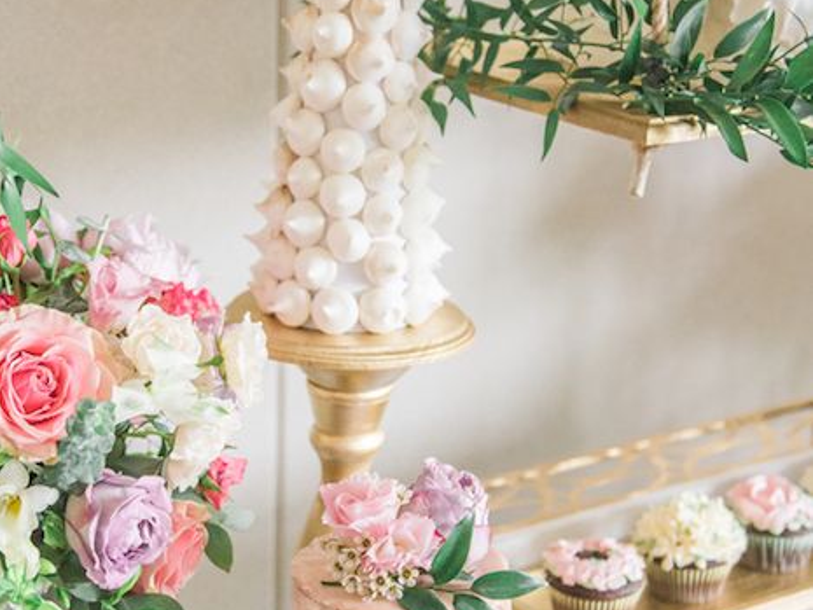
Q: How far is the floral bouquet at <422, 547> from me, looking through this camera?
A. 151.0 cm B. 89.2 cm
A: A
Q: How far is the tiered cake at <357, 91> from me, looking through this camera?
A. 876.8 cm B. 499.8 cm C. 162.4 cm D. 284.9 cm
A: C
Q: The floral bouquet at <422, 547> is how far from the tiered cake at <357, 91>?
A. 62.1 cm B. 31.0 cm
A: B
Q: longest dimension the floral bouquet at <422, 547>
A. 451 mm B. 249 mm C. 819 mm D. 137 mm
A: D
